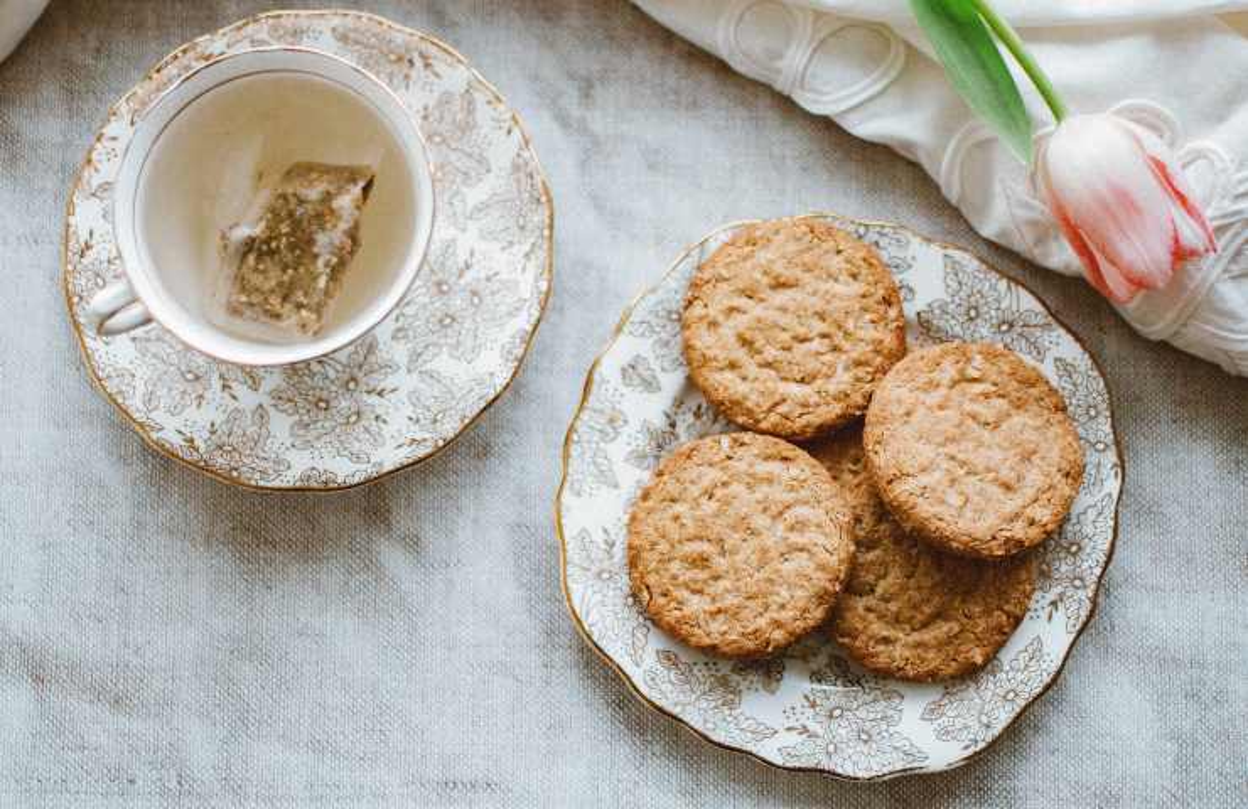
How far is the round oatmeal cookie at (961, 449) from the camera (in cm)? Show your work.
Edge pixels: (863, 452), (1085, 452)
True size ≈ 6.3 cm
Apparent size = 1085 - 863 = 222 px
Focal length ≈ 2420 px
Distance from the camera = focal length × true size / apparent size = 2420 × 6.3 / 222 = 68.7 cm
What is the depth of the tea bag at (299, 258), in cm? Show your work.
Edge pixels: (313, 161), (269, 323)
True size ≈ 4.7 cm
Apparent size = √((313 - 269)² + (323 - 161)²) = 168 px
Distance from the camera = focal length × true size / apparent size = 2420 × 4.7 / 168 = 67.7 cm
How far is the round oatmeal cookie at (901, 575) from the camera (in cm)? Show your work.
Edge pixels: (859, 430), (859, 664)
True size ≈ 6.7 cm
Apparent size = 664 - 430 = 234 px
Distance from the camera = focal length × true size / apparent size = 2420 × 6.7 / 234 = 69.3 cm
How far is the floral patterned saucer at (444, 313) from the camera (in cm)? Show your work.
Edge pixels: (63, 248), (552, 248)
True size ≈ 14.1 cm
Apparent size = 552 - 63 = 489 px
Distance from the camera = focal length × true size / apparent size = 2420 × 14.1 / 489 = 69.8 cm
